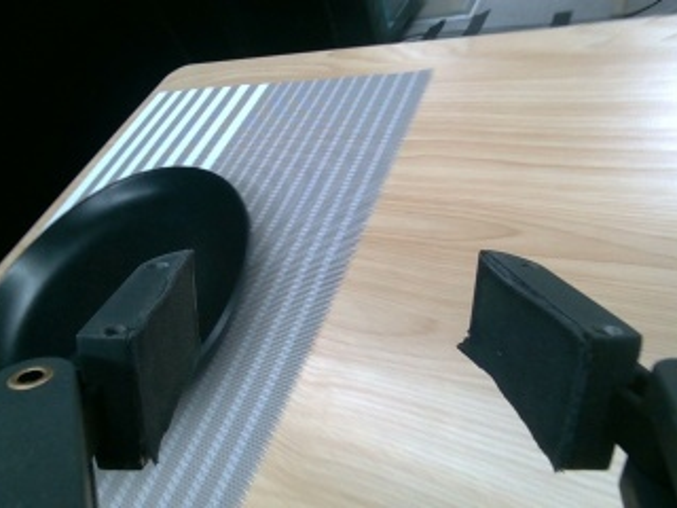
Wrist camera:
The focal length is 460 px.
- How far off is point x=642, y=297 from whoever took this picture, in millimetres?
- 206 mm.
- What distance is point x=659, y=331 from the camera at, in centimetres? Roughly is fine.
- Roughly 20 cm.
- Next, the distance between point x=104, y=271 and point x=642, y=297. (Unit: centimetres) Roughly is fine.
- ~32 cm
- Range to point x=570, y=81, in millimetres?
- Its depth is about 300 mm.
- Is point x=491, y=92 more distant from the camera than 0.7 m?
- No
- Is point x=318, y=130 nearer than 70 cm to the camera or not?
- Yes
